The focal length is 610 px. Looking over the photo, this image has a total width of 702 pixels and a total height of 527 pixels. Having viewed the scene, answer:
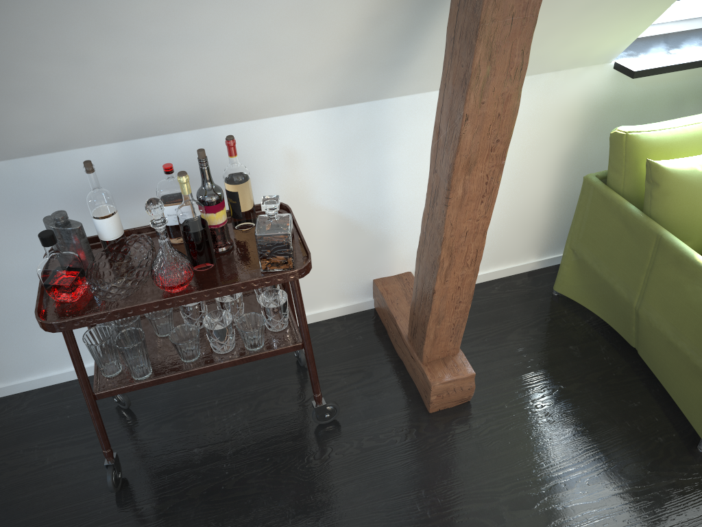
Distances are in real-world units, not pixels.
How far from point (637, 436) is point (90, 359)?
2052 millimetres

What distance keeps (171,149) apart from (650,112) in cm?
192

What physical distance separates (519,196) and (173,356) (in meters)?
1.55

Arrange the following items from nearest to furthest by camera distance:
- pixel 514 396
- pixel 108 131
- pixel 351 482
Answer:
pixel 108 131
pixel 351 482
pixel 514 396

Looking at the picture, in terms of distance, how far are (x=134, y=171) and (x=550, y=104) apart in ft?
5.11

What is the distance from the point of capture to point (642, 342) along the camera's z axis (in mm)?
2268

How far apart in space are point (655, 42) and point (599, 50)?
47 centimetres

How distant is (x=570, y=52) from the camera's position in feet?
7.03

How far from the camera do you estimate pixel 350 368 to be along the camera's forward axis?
7.88ft

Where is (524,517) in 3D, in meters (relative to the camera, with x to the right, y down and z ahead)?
(0.54, 0.79, 1.89)

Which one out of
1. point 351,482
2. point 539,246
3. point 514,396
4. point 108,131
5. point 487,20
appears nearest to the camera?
point 487,20

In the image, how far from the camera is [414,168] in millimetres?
2330

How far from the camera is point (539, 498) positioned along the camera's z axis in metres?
1.93

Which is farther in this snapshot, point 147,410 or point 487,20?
point 147,410

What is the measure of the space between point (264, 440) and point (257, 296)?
517 millimetres

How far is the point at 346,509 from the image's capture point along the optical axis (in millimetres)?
1930

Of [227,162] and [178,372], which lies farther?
[227,162]

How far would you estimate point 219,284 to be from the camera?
173cm

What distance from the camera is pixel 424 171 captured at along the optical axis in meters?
2.35

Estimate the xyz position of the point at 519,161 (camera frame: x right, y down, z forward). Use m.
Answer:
(0.68, -0.41, 2.46)

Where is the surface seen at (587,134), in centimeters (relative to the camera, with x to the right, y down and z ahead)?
(97, -53, 249)

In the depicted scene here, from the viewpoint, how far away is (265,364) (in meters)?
2.44

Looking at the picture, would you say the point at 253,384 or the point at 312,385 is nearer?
the point at 312,385
